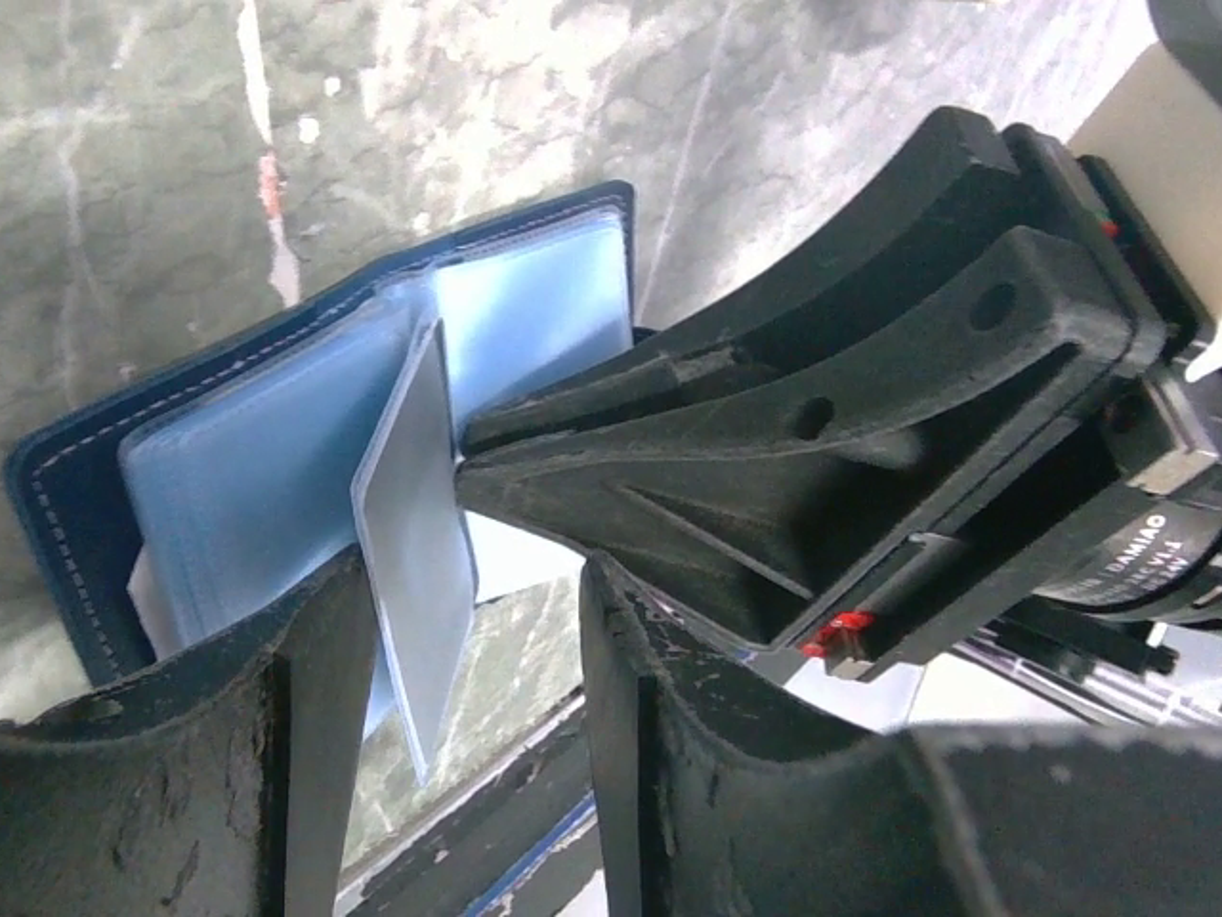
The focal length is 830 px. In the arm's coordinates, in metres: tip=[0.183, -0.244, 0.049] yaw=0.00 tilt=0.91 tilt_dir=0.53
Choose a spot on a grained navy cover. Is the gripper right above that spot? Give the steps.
Grained navy cover: pixel (65, 486)
Spot straight below the gripper: (410, 523)
Error right in the image ≈ -0.052 m
Error up in the image ≈ 0.020 m
Image right, in the arm's axes = (cos(yaw), sin(yaw)) = (cos(0.00), sin(0.00)) = (1.000, 0.000)
Image up, in the arm's axes = (-sin(yaw), cos(yaw)) = (0.000, 1.000)
Move = error right × image right + error up × image up = -0.052 × (1.000, 0.000) + 0.020 × (0.000, 1.000) = (-0.052, 0.020) m
Target = tip + move = (0.183, -0.244) + (-0.052, 0.020) = (0.131, -0.224) m
Length of the move = √((-0.052)² + 0.020²) = 0.056 m
Lined up (within 0.02 m)? 0.056 ≥ 0.02, so no
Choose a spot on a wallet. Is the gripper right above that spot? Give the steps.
Wallet: pixel (268, 457)
Spot straight below the gripper: (410, 523)
Error right in the image ≈ -0.023 m
Error up in the image ≈ 0.019 m
Image right, in the arm's axes = (cos(yaw), sin(yaw)) = (cos(0.00), sin(0.00)) = (1.000, 0.000)
Image up, in the arm's axes = (-sin(yaw), cos(yaw)) = (0.000, 1.000)
Move = error right × image right + error up × image up = -0.023 × (1.000, 0.000) + 0.019 × (0.000, 1.000) = (-0.023, 0.019) m
Target = tip + move = (0.183, -0.244) + (-0.023, 0.019) = (0.160, -0.225) m
Length of the move = √((-0.023)² + 0.019²) = 0.030 m
Lined up (within 0.02 m)? 0.030 ≥ 0.02, so no
